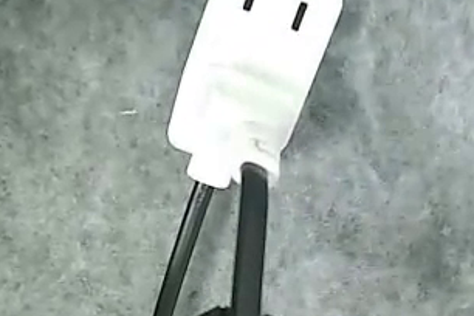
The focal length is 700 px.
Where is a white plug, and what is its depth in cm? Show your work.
Pixel: (268, 20)
Opposite edges: (190, 53), (306, 96)
Span in the image = sqrt((306 - 190)^2 + (96 - 53)^2) = 124 px
Real span ≈ 3.1 cm
Depth = focal length * real span / span in the image = 700 * 3.1 / 124 = 17.5 cm
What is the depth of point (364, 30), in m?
0.185
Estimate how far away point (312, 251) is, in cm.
20.9
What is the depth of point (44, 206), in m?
0.198
